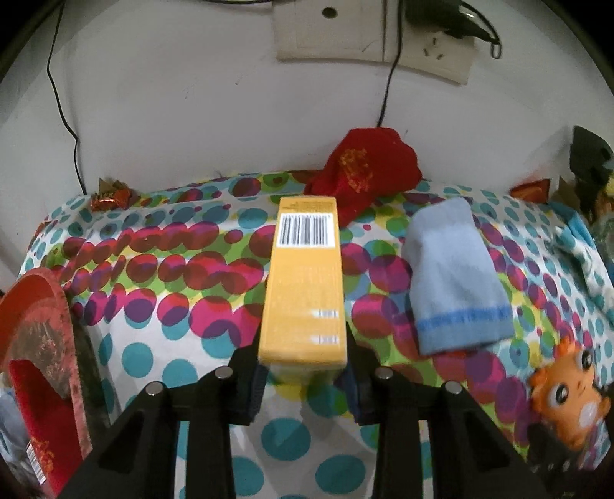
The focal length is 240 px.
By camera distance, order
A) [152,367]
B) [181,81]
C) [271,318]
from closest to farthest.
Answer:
[271,318]
[152,367]
[181,81]

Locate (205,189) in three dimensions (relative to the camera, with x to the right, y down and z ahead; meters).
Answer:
(-0.099, -0.076, 0.215)

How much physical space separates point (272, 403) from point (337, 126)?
21.4 cm

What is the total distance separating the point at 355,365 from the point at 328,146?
191mm

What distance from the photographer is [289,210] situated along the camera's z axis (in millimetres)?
114

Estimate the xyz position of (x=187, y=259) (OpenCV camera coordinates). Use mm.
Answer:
(-87, -4, 163)

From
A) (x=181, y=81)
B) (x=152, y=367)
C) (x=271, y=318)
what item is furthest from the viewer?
(x=181, y=81)

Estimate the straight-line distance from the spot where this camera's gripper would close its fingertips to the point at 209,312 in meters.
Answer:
0.059

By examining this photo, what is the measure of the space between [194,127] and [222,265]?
13.9 cm

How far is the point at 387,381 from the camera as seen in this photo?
70 millimetres

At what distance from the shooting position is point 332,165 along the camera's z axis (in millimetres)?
148

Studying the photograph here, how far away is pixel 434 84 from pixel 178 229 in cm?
26.2

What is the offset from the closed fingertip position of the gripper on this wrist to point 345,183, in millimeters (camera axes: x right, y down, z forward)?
(29, -89, 18)

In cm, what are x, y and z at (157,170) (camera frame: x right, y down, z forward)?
(-16.2, -10.4, 21.0)

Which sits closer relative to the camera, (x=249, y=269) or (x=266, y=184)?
(x=249, y=269)

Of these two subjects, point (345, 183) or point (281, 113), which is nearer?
point (345, 183)

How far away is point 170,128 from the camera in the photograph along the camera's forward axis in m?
0.173

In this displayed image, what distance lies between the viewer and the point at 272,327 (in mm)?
79

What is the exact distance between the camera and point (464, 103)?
0.143 metres

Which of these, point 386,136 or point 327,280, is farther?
point 386,136

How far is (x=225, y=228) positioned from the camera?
0.593 feet

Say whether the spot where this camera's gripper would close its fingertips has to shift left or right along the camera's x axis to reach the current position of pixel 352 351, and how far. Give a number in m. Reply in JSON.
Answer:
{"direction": "right", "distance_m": 0.019}

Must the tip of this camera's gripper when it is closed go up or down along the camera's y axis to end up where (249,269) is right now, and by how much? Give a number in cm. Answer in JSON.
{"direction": "up", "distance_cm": 3.1}

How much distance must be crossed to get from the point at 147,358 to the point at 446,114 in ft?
1.019

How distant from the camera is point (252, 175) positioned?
22.0 cm

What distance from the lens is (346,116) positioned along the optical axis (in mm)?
175

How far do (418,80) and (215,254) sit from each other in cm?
22.3
